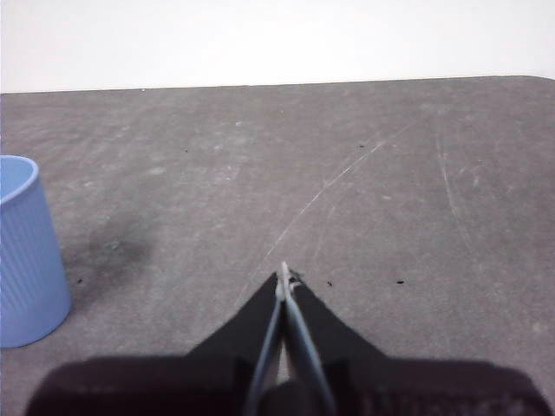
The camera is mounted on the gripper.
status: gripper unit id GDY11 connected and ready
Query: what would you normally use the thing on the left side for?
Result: it looks like a cup or similar open container, normally used for holding drinks or small items.
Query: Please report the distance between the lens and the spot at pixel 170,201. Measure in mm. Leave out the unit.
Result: 399
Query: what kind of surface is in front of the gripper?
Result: a scuffed, dark grey-brown flat surface
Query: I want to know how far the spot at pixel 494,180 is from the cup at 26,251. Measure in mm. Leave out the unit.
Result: 411
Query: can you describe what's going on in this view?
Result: the gripper is pointing out over a mostly empty, dark surface with light scratches and a few small dark specks. a blue, open-topped container stands at the left edge, partly cut off. the background past the far edge is plain white.
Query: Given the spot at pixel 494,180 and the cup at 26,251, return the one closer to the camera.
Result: cup at 26,251
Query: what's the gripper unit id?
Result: the gripper unit id is GDY11.
